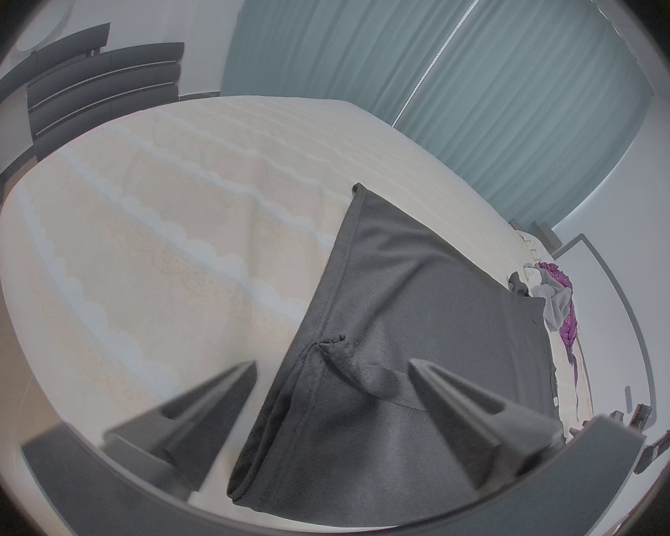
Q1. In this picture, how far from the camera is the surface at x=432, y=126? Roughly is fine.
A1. 113 cm.

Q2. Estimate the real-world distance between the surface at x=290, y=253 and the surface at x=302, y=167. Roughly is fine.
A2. 15 cm.

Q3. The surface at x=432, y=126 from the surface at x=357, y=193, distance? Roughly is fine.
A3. 146 cm.

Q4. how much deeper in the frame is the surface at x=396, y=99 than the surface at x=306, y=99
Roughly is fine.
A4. 49 cm.

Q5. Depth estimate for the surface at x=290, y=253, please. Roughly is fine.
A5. 15 cm.

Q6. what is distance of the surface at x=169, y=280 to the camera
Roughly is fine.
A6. 10 cm.

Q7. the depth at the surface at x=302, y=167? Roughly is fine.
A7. 24 cm.

